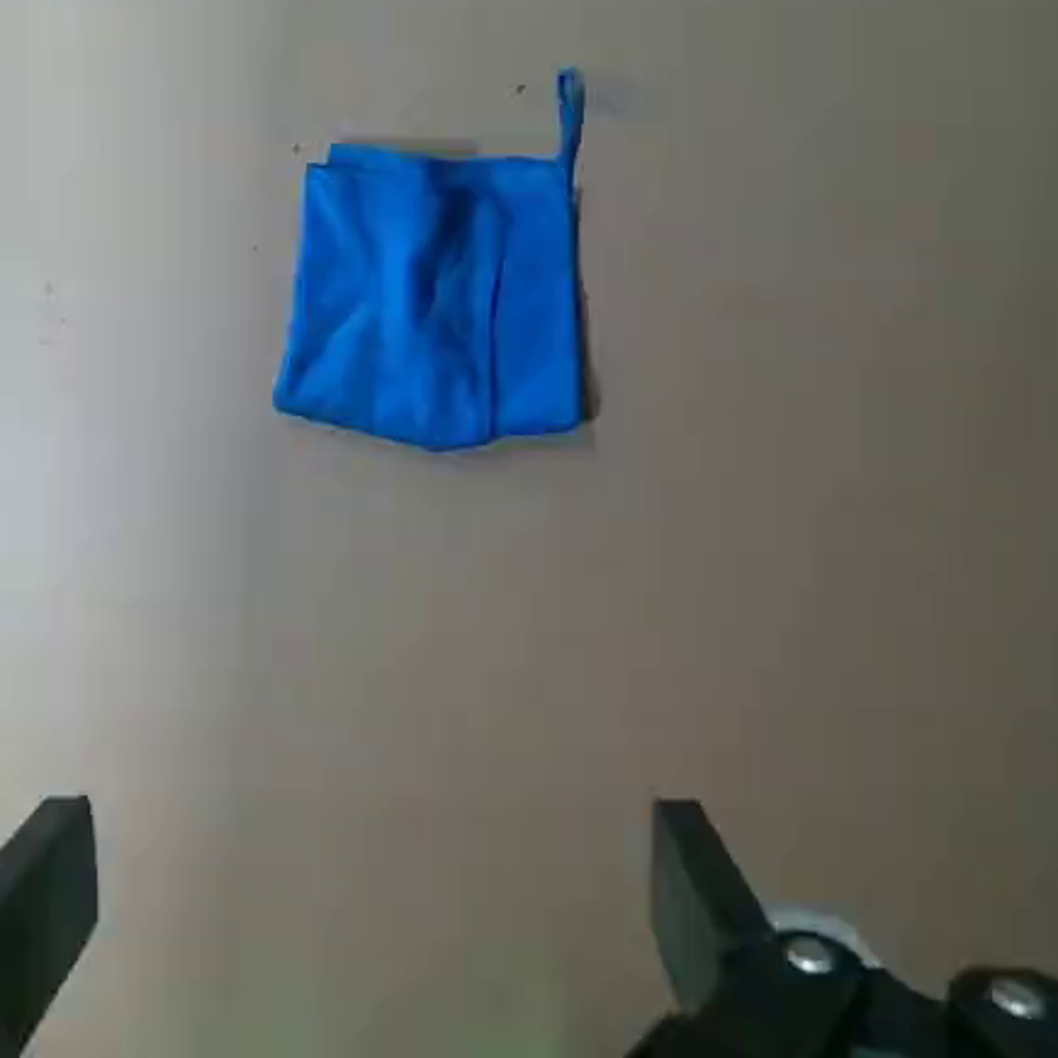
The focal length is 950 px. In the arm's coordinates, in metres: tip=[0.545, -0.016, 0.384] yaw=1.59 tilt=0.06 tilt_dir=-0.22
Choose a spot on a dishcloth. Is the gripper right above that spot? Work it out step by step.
Dishcloth: at (431, 293)
Going straight down, the gripper lands at: (427, 459)
Error right in the image ~ 0.003 m
Error up in the image ~ 0.091 m
Image right, in the arm's axes = (cos(yaw), sin(yaw)) = (cos(1.59), sin(1.59)) = (-0.019, 1.000)
Image up, in the arm's axes = (-sin(yaw), cos(yaw)) = (-1.000, -0.019)
Move = error right * image right + error up * image up = 0.003 * (-0.019, 1.000) + 0.091 * (-1.000, -0.019) = (-0.091, 0.001) m
Goal = tip + move = (0.545, -0.016) + (-0.091, 0.001) = (0.454, -0.015) m
Length of the move = sqrt((-0.091)**2 + 0.001**2) = 0.091 m
Lined up (within 0.02 m)? 0.091 >= 0.02, so no
